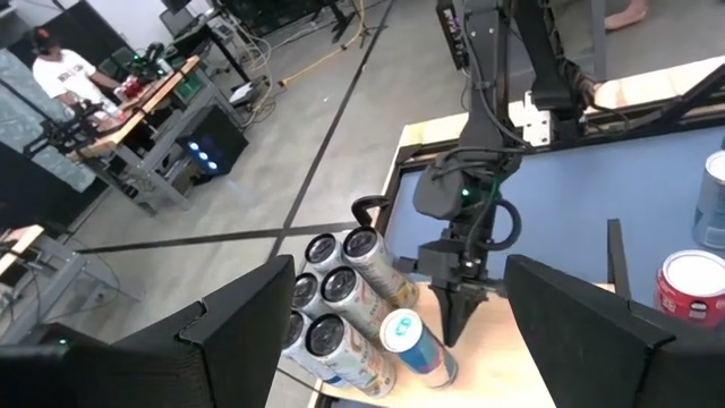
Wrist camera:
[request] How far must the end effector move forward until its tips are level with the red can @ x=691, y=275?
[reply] About 0.228 m.
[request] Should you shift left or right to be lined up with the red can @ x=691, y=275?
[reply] Right, judging by the image.
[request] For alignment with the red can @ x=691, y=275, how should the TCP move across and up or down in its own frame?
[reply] It's 0.321 m to the right and 0.136 m down in the gripper's frame.
